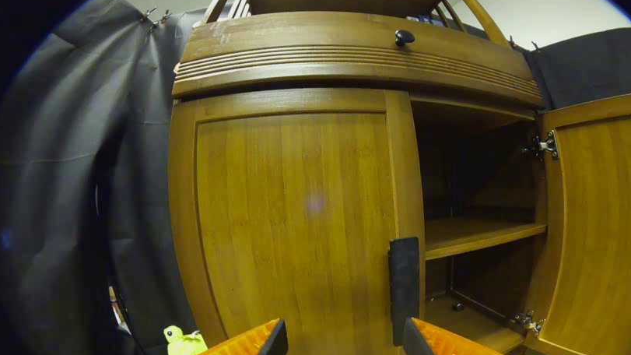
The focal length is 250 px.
nearest pick (point (365, 312), point (496, 191))	Point (365, 312)
point (449, 103) depth estimate	0.282 meters
measured depth of point (320, 233)	0.240 meters
point (448, 279) depth (from camera)	0.626 meters
